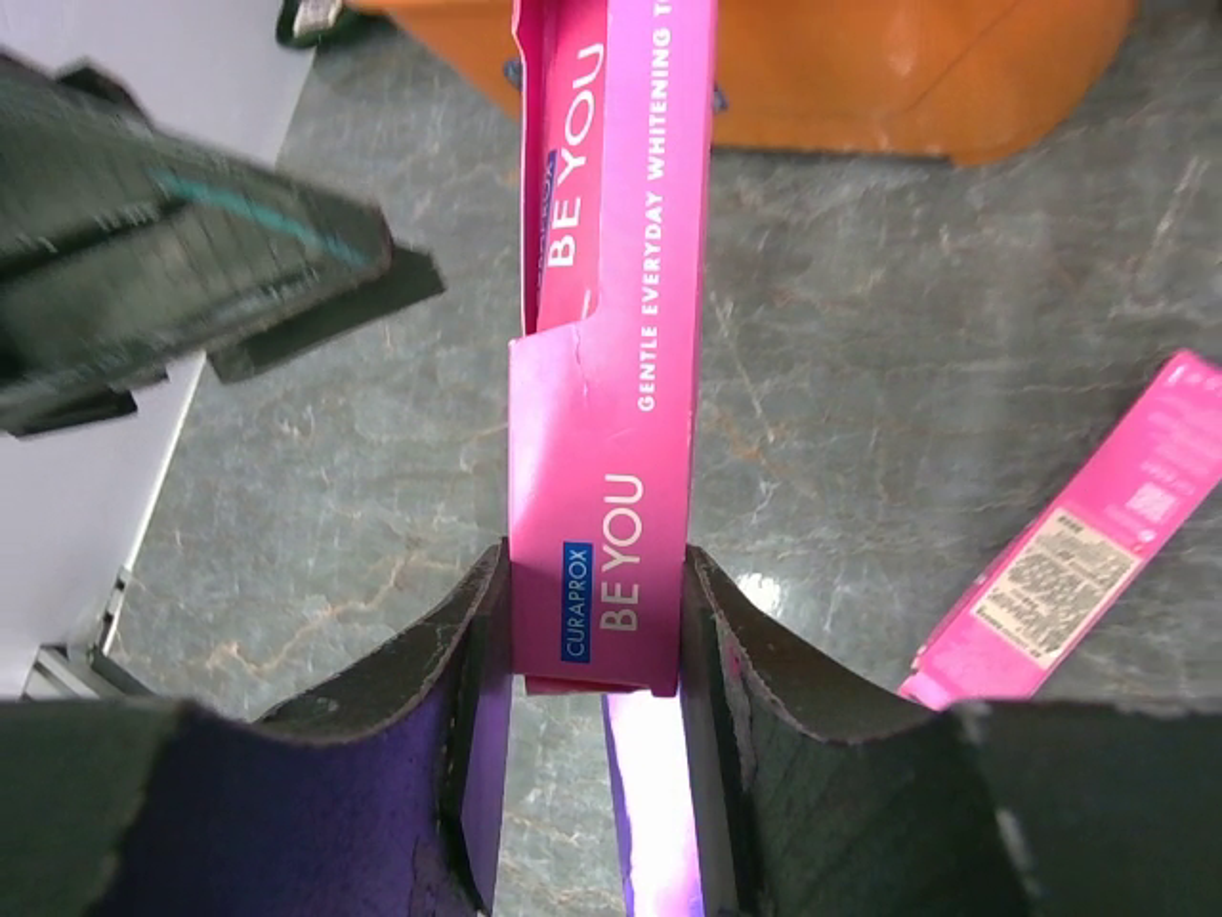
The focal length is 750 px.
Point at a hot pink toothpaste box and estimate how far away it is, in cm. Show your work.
Location: (608, 383)
Opposite edges: (510, 345), (697, 348)
Size in the image = √((697 - 510)² + (348 - 345)²) = 187 px
True size ≈ 3.2 cm
Depth = focal length · true size / size in the image = 750 · 3.2 / 187 = 12.8 cm
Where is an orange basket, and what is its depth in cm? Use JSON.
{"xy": [919, 79], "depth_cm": 29.3}
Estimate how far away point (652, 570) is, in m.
0.130
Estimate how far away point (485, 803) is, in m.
0.102
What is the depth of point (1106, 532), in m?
0.281
